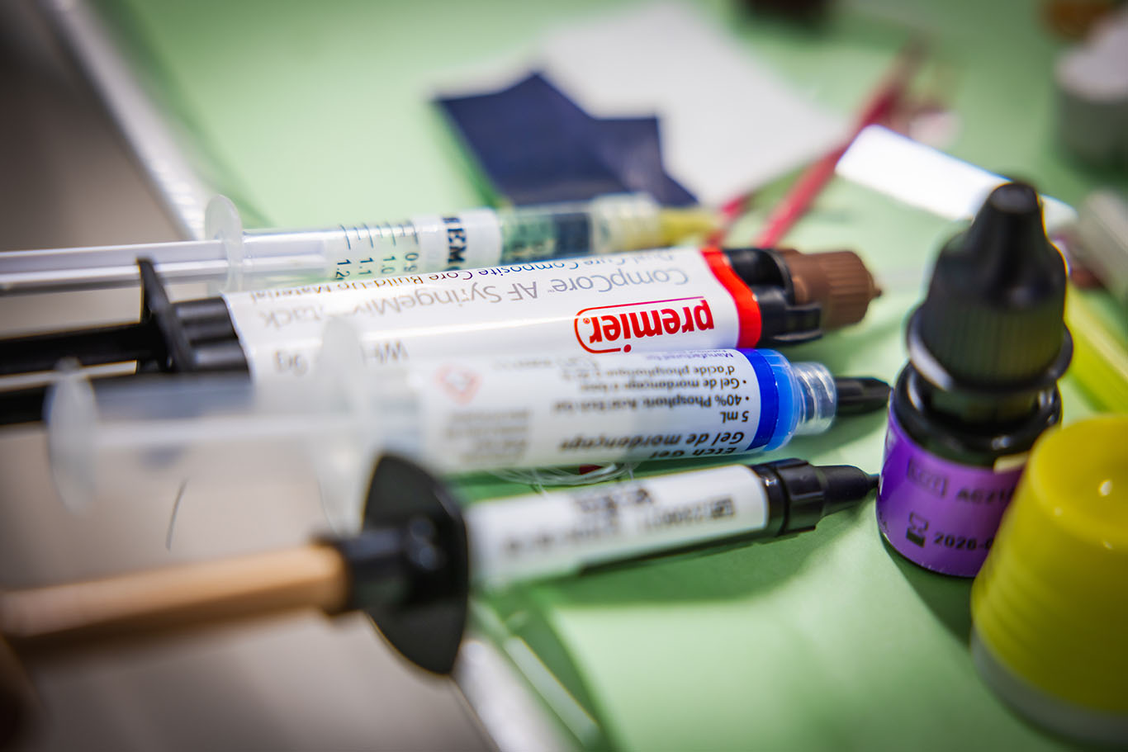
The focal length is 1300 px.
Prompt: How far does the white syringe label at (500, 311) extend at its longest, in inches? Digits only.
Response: 3.1

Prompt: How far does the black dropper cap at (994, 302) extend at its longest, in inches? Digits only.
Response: 1.0

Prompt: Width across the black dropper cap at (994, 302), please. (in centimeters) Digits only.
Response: 1.7

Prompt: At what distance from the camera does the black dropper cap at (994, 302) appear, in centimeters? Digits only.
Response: 16.1

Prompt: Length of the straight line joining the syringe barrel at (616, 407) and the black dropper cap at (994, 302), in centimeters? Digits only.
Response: 5.3

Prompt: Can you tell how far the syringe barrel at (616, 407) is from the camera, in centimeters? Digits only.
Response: 18.5

